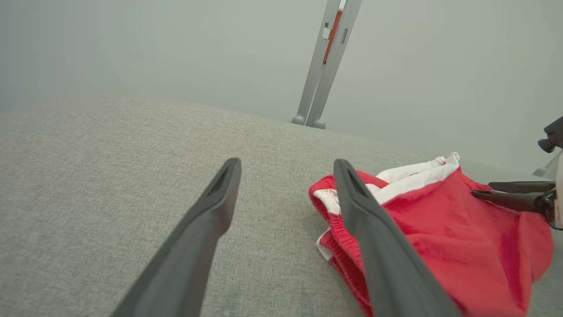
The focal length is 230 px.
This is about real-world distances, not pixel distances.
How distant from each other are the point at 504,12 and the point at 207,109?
77.5cm

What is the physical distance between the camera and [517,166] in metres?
0.860

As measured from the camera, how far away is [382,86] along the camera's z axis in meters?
0.663

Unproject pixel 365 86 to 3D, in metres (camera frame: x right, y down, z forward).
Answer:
(0.246, -0.211, 0.663)

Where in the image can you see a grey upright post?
[331, 62]

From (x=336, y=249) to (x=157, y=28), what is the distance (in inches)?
25.97

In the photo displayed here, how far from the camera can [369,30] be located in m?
0.575

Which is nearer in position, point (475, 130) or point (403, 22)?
point (403, 22)

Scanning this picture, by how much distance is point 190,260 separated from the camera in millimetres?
64

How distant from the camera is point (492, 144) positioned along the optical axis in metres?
0.792

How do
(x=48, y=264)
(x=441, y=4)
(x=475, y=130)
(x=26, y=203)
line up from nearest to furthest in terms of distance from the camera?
(x=48, y=264) < (x=26, y=203) < (x=441, y=4) < (x=475, y=130)

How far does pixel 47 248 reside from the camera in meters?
0.150

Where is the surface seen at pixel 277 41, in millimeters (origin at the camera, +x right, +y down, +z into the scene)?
(-9, -305, 588)

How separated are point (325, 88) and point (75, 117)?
1.878ft

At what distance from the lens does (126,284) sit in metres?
0.144

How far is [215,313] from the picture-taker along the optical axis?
5.64 inches

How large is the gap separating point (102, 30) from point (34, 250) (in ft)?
2.100

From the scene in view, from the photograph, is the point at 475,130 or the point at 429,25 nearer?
the point at 429,25
